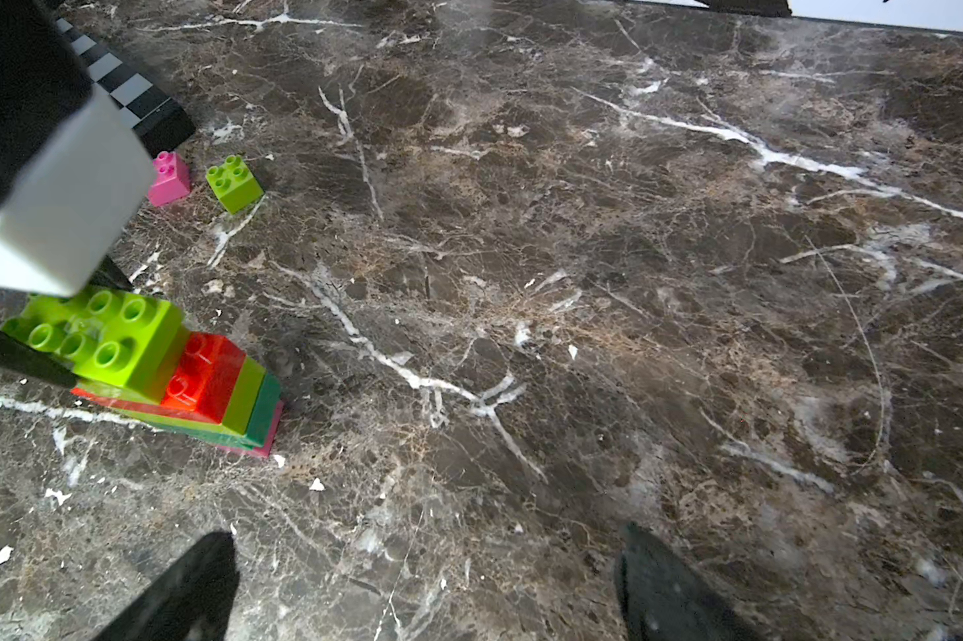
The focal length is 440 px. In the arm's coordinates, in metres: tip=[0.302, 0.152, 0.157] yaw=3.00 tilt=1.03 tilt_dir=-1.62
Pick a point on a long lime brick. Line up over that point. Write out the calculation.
Long lime brick: pixel (236, 418)
Spot straight below the gripper: (470, 573)
Error right in the image ≈ -0.099 m
Error up in the image ≈ 0.055 m
Image right, in the arm's axes = (cos(yaw), sin(yaw)) = (cos(3.00), sin(3.00)) = (-0.990, 0.141)
Image up, in the arm's axes = (-sin(yaw), cos(yaw)) = (-0.141, -0.990)
Move = error right × image right + error up × image up = -0.099 × (-0.990, 0.141) + 0.055 × (-0.141, -0.990) = (0.090, -0.068) m
Goal = tip + move = (0.302, 0.152) + (0.090, -0.068) = (0.392, 0.084) m
Length of the move = √(0.090² + (-0.068)²) = 0.113 m
Lined up to begin with (within 0.02 m)? 0.113 ≥ 0.02, so no
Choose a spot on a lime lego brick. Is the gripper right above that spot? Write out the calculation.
Lime lego brick: pixel (232, 181)
Spot straight below the gripper: (470, 573)
Error right in the image ≈ -0.173 m
Error up in the image ≈ 0.247 m
Image right, in the arm's axes = (cos(yaw), sin(yaw)) = (cos(3.00), sin(3.00)) = (-0.990, 0.141)
Image up, in the arm's axes = (-sin(yaw), cos(yaw)) = (-0.141, -0.990)
Move = error right × image right + error up × image up = -0.173 × (-0.990, 0.141) + 0.247 × (-0.141, -0.990) = (0.136, -0.269) m
Goal = tip + move = (0.302, 0.152) + (0.136, -0.269) = (0.438, -0.117) m
Length of the move = √(0.136² + (-0.269)²) = 0.301 m
Lined up (within 0.02 m)? 0.301 ≥ 0.02, so no
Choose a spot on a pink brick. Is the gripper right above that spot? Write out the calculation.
Pink brick: pixel (170, 187)
Spot straight below the gripper: (470, 573)
Error right in the image ≈ -0.234 m
Error up in the image ≈ 0.258 m
Image right, in the arm's axes = (cos(yaw), sin(yaw)) = (cos(3.00), sin(3.00)) = (-0.990, 0.141)
Image up, in the arm's axes = (-sin(yaw), cos(yaw)) = (-0.141, -0.990)
Move = error right × image right + error up × image up = -0.234 × (-0.990, 0.141) + 0.258 × (-0.141, -0.990) = (0.195, -0.288) m
Goal = tip + move = (0.302, 0.152) + (0.195, -0.288) = (0.497, -0.136) m
Length of the move = √(0.195² + (-0.288)²) = 0.348 m
Lined up (within 0.02 m)? 0.348 ≥ 0.02, so no
